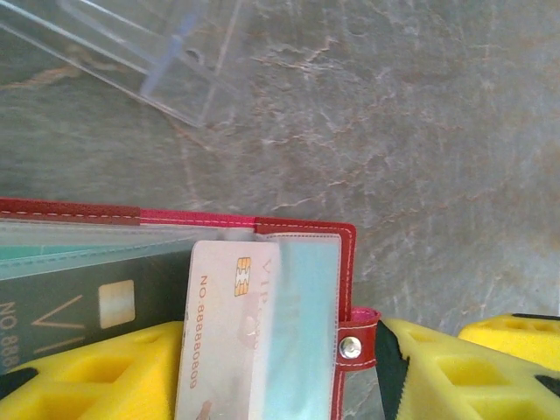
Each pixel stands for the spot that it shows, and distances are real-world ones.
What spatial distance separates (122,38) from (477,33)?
0.938ft

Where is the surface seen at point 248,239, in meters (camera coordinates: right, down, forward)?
(-0.009, 0.010, 0.122)

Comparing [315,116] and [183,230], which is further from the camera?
[315,116]

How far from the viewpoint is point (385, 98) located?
7.39 inches

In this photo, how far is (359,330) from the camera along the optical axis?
0.490 feet

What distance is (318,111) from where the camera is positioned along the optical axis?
15.3 centimetres

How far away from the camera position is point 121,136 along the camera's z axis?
98mm

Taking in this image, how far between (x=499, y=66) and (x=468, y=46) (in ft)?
0.239

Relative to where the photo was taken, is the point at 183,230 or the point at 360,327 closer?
the point at 183,230

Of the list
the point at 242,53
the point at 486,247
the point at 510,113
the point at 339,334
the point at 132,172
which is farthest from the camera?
the point at 510,113

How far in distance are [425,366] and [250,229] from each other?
73 millimetres

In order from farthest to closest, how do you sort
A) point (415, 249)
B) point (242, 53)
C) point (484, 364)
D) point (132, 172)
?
point (415, 249)
point (242, 53)
point (132, 172)
point (484, 364)

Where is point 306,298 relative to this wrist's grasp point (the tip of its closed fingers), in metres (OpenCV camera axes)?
(0.011, 0.000, 0.041)

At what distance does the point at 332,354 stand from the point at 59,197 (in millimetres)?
116

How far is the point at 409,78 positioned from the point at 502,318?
15.0cm

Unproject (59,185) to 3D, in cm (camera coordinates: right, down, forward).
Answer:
(-5.6, -0.7, 8.8)

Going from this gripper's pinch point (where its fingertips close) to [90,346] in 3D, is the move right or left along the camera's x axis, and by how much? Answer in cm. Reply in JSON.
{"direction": "left", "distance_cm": 4.2}

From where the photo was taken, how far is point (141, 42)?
0.331 ft

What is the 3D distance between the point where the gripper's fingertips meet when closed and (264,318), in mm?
22

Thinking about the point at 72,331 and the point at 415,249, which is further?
the point at 415,249

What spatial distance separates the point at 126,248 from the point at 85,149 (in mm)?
29

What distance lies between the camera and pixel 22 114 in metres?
0.083

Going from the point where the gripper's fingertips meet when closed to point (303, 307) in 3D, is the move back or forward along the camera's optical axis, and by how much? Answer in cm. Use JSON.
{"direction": "forward", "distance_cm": 3.9}

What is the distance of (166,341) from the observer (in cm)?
8.1

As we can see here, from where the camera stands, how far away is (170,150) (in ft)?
0.354

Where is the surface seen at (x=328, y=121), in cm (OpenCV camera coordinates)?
(2.4, -4.1, 15.7)

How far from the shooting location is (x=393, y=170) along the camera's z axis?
0.638ft
